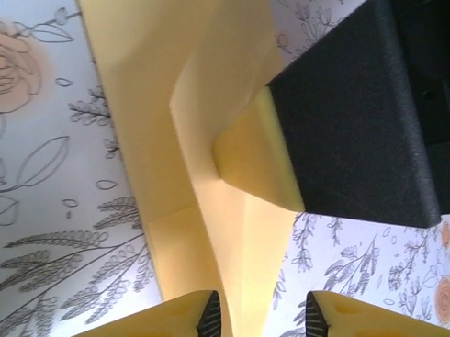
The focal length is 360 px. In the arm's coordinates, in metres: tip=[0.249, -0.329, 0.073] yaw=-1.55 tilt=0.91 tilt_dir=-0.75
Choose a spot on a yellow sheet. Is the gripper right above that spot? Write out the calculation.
Yellow sheet: pixel (183, 39)
Going straight down, the gripper lands at: (163, 283)
Gap right in the picture ≈ 0.004 m
Gap up in the picture ≈ 0.100 m
Picture right, in the arm's axes = (cos(yaw), sin(yaw)) = (cos(-1.55), sin(-1.55)) = (0.021, -1.000)
Picture up, in the arm's axes = (-sin(yaw), cos(yaw)) = (1.000, 0.021)
Move = gap right × picture right + gap up × picture up = 0.004 × (0.021, -1.000) + 0.100 × (1.000, 0.021) = (0.100, -0.002) m
Goal = tip + move = (0.249, -0.329) + (0.100, -0.002) = (0.349, -0.331) m
Distance to move = √(0.100² + (-0.002)²) = 0.100 m
Lined up (within 0.02 m)? 0.100 ≥ 0.02, so no
